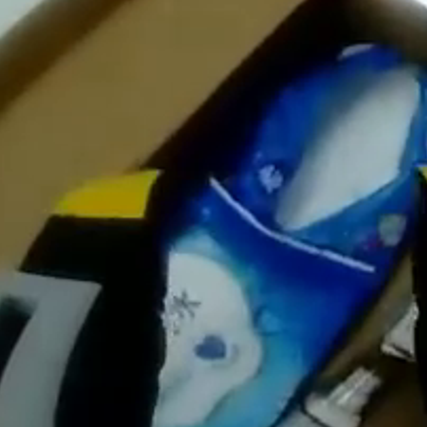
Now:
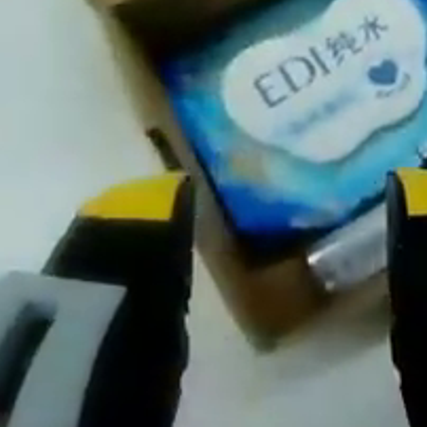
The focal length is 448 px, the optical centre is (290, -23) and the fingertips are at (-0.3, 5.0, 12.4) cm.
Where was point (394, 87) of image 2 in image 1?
[226, 360]
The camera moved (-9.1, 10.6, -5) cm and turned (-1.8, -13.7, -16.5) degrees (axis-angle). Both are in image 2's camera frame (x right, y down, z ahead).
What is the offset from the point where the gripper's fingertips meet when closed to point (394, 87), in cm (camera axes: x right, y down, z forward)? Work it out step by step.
In image 1: (226, 360)
Lens distortion: too large to triangulate
Estimated depth ≈ 21.1 cm
Right of the camera ≈ 5.1 cm
Down from the camera ≈ 5.4 cm
From the fingertips = (right, down, depth) - fingertips = (5.1, 5.4, 21.1) - (-0.3, 5.0, 12.4) = (5.4, 0.4, 8.7) cm
If I closed now, would that point be between the fingertips? no
